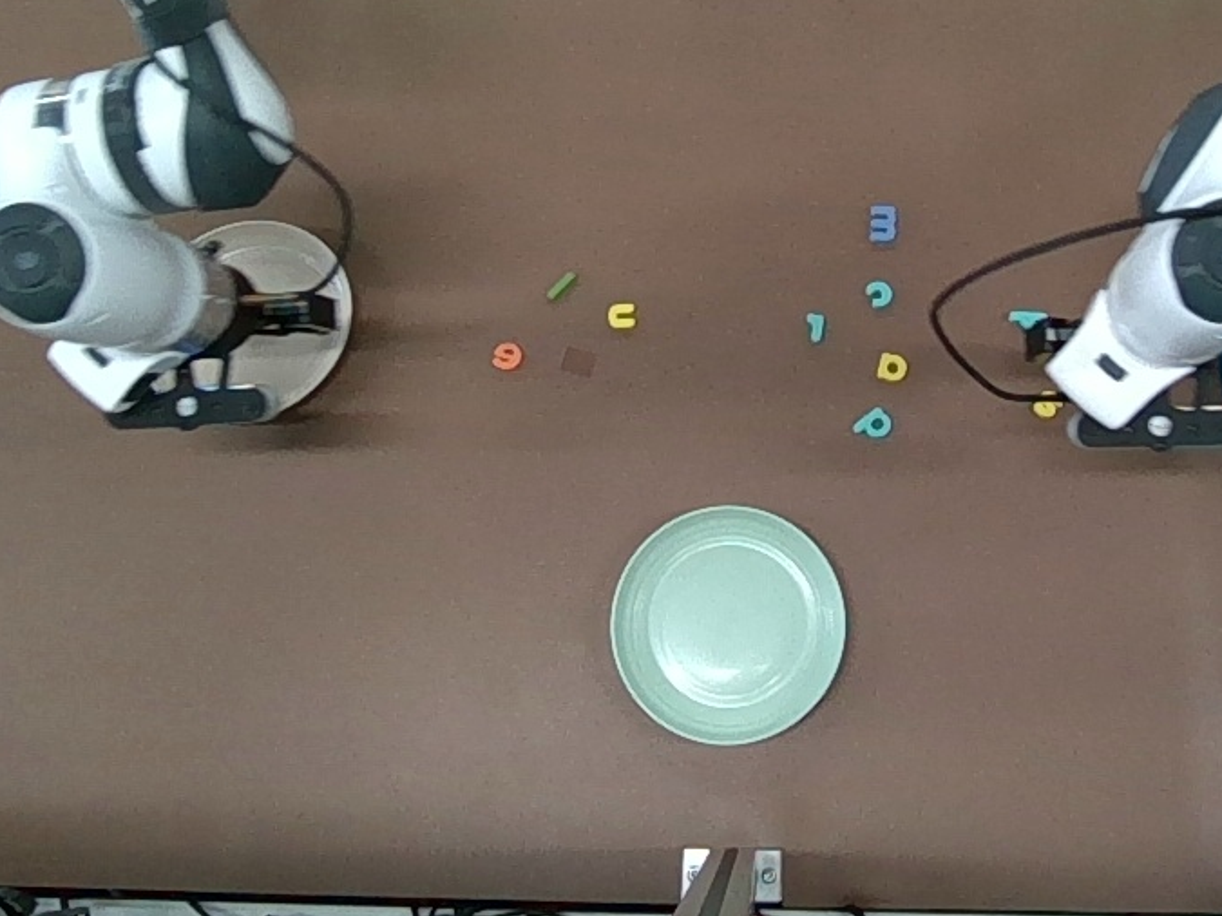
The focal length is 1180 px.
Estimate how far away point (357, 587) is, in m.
1.041
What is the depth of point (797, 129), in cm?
118.9
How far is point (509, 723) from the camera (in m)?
1.004
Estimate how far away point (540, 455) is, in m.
1.082
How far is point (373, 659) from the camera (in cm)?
102.2
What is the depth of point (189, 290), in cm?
80.5
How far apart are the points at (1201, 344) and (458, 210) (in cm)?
73.2
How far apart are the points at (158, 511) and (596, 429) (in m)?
0.398
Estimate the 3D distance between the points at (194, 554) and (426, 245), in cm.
34.9
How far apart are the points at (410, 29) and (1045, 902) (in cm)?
101.3
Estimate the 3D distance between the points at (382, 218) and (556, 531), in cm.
36.2
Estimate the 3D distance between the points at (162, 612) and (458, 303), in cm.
37.4
